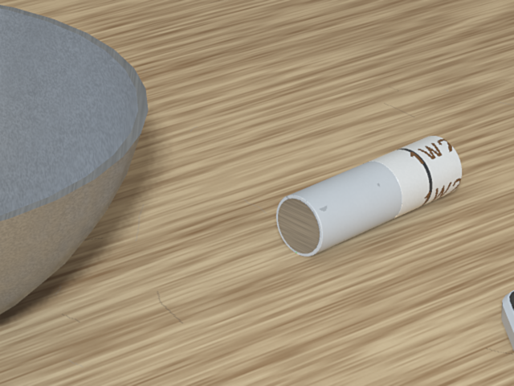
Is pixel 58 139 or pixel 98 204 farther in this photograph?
pixel 58 139

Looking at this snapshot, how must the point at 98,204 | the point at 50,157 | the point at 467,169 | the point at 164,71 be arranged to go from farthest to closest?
the point at 164,71 → the point at 467,169 → the point at 50,157 → the point at 98,204

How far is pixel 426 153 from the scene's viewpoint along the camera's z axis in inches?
27.70

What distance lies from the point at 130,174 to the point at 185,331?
112 millimetres

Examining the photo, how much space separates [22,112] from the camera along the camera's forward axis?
68.7cm

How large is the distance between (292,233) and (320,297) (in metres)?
0.03

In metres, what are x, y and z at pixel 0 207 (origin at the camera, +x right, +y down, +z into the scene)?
(-0.083, 0.005, 0.676)

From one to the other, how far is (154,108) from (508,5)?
7.42 inches

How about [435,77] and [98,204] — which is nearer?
[98,204]

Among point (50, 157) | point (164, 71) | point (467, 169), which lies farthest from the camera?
point (164, 71)

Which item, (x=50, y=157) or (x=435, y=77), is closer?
(x=50, y=157)

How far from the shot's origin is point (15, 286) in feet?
1.91

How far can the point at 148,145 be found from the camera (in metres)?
0.75

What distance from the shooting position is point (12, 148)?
26.98 inches

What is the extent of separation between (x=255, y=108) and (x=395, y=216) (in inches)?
4.25

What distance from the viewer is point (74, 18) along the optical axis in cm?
86.3

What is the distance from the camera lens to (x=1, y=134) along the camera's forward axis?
68.9 centimetres

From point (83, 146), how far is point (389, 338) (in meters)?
0.12

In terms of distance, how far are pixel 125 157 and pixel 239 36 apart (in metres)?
0.26

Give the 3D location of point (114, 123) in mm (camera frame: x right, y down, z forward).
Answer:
(-44, -22, 647)

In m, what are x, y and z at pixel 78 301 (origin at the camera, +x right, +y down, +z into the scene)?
(-0.056, 0.034, 0.646)

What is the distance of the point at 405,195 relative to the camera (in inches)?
27.24

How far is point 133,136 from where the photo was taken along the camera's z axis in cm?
60.3
